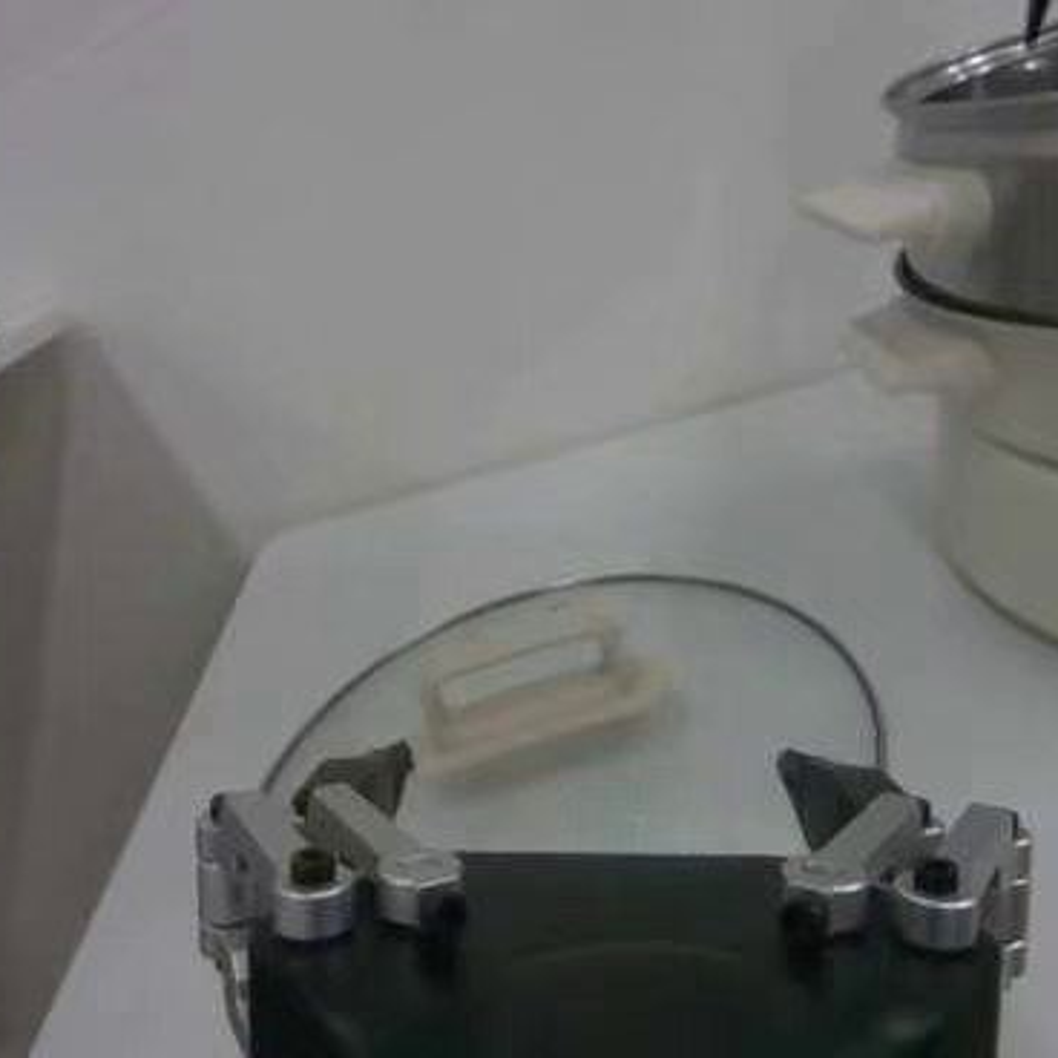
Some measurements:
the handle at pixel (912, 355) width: 3.0 cm
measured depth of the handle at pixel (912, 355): 37.1 cm
